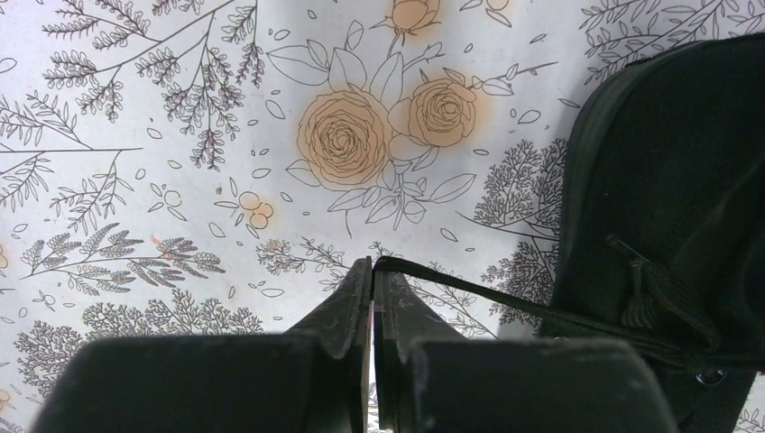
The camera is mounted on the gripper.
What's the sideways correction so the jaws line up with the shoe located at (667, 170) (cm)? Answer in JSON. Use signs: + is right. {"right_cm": 8.2}
